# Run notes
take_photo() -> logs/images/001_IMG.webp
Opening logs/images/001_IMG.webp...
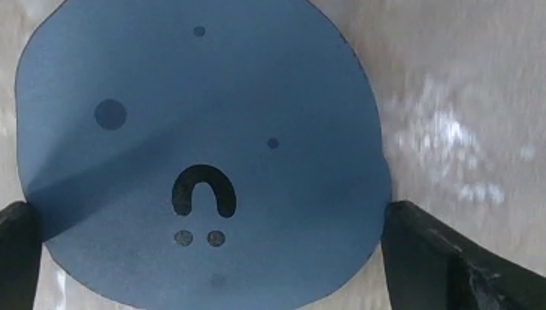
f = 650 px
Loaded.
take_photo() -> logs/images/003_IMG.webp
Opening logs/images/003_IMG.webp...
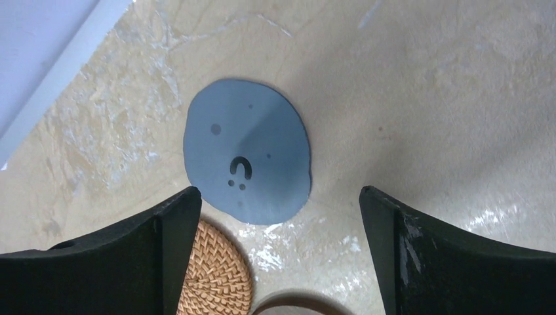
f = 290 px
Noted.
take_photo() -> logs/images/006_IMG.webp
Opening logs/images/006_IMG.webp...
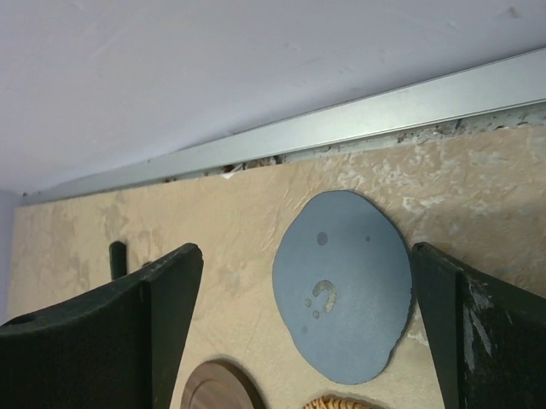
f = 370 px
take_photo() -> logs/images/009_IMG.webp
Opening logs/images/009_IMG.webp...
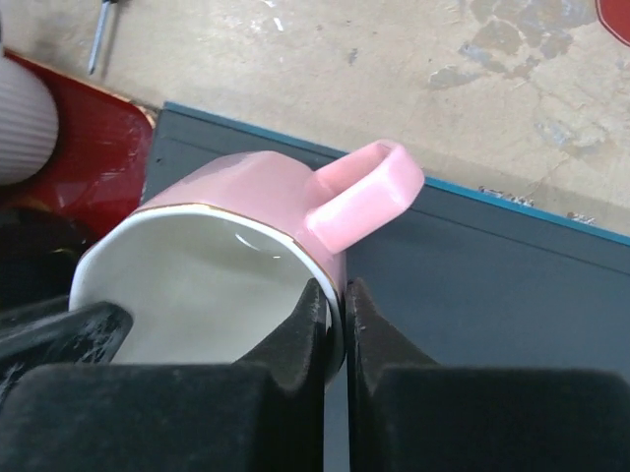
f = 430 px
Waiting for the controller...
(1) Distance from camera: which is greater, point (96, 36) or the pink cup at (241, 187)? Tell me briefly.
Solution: point (96, 36)
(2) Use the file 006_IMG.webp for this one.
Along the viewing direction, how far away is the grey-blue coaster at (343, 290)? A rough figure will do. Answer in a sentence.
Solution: The depth is 17 centimetres.
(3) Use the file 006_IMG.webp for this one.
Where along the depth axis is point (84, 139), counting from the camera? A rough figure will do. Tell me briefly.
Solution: Close to 33 centimetres.
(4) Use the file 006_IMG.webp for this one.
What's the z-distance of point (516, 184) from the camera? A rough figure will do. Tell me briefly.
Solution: Somewhere near 12 centimetres.
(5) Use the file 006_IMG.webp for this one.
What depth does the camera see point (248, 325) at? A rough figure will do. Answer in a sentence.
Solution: Point (248, 325) sits about 22 centimetres away.
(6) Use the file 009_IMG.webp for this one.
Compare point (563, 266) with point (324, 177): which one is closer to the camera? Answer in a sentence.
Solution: Point (324, 177) sits closer.
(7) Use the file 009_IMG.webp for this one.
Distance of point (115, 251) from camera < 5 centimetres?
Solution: no
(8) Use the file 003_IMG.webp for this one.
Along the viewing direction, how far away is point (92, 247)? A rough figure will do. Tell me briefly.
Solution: Estimated at 7 centimetres.
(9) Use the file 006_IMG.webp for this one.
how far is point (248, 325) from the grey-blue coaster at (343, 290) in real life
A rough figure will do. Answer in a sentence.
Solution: That's roughly 8 centimetres.
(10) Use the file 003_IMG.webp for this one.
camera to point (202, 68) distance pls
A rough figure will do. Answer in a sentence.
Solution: I'd say 17 centimetres.
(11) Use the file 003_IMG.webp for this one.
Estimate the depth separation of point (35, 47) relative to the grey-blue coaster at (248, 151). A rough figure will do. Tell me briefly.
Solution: About 4 centimetres further away.
